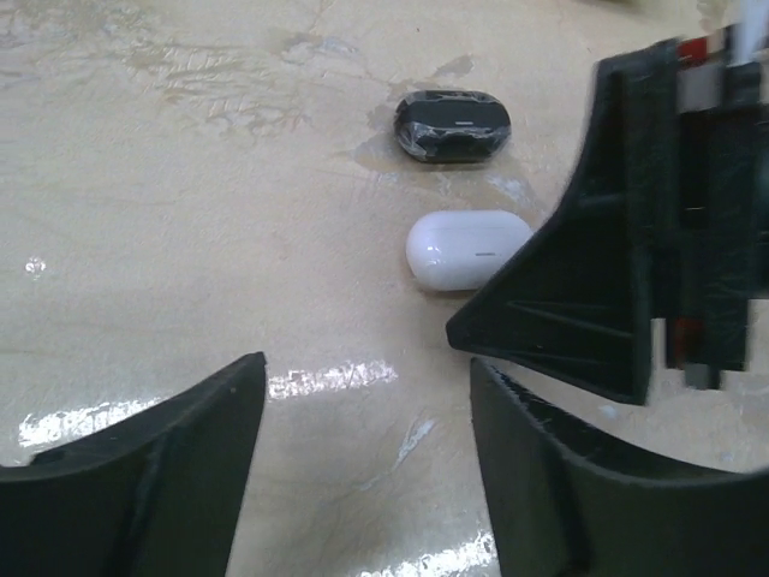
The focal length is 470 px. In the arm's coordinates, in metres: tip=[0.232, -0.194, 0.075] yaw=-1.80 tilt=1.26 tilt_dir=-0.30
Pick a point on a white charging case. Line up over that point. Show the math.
White charging case: at (458, 249)
Spot straight below the gripper: (342, 404)
Gap right in the picture: about 0.048 m
Gap up in the picture: about 0.068 m
Picture right, in the arm's axes = (cos(yaw), sin(yaw)) = (cos(-1.80), sin(-1.80)) = (-0.227, -0.974)
Picture up, in the arm's axes = (-sin(yaw), cos(yaw)) = (0.974, -0.227)
Move = gap right * picture right + gap up * picture up = 0.048 * (-0.227, -0.974) + 0.068 * (0.974, -0.227) = (0.055, -0.062) m
Target = tip + move = (0.232, -0.194) + (0.055, -0.062) = (0.287, -0.256) m
Length of the move = sqrt(0.055^2 + (-0.062)^2) = 0.083 m
Already lined up (within 0.02 m)? 0.083 >= 0.02, so no
